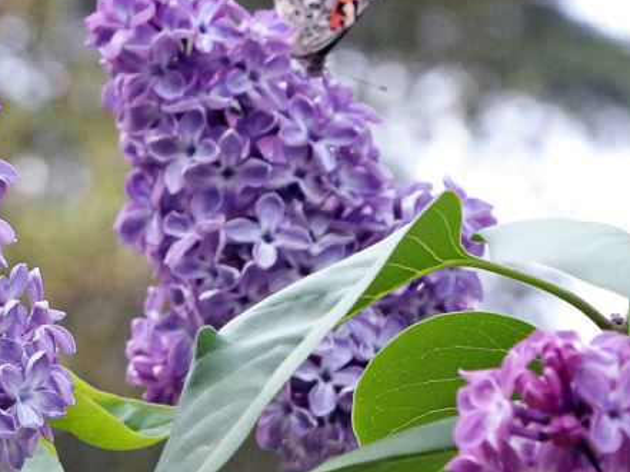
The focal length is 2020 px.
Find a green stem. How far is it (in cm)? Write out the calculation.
Location: (545, 288)
Edges: (452, 262), (619, 325)
Span in the image = sqrt((619 - 452)^2 + (325 - 262)^2) = 178 px
Physical span ≈ 3.0 cm
Distance = focal length * physical span / span in the image = 2020 * 3.0 / 178 = 34.0 cm
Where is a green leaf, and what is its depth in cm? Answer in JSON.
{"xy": [272, 361], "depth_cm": 30.3}
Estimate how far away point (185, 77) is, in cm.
44.0
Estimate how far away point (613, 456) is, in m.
0.29
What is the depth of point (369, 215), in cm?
43.5
